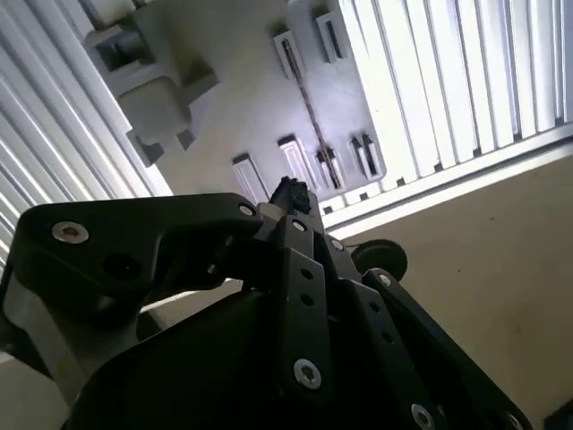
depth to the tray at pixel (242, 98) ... 31 centimetres
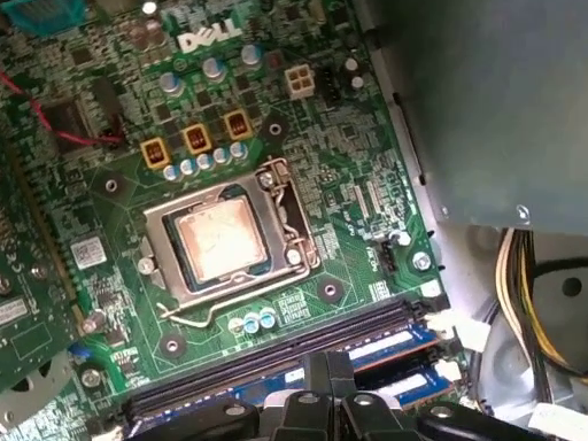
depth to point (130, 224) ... 20 centimetres
